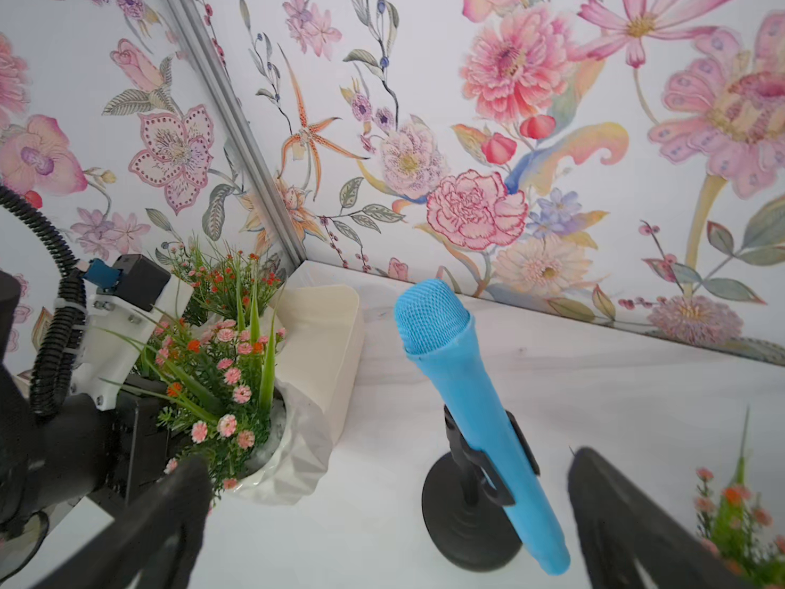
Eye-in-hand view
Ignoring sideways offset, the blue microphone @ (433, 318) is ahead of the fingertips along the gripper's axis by 4.7 inches.
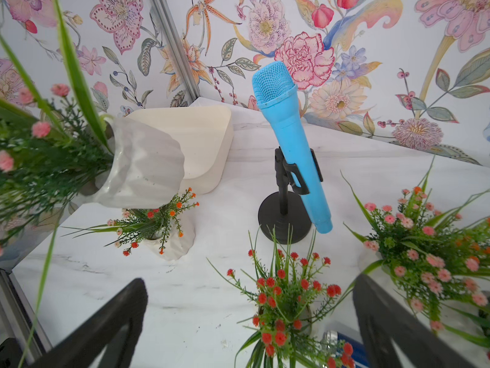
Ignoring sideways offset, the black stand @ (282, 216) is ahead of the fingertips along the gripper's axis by 11.3 inches.
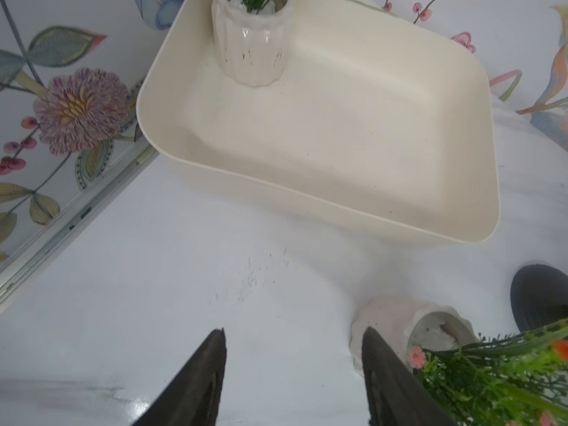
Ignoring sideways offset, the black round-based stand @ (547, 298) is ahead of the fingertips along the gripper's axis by 6.3 inches.
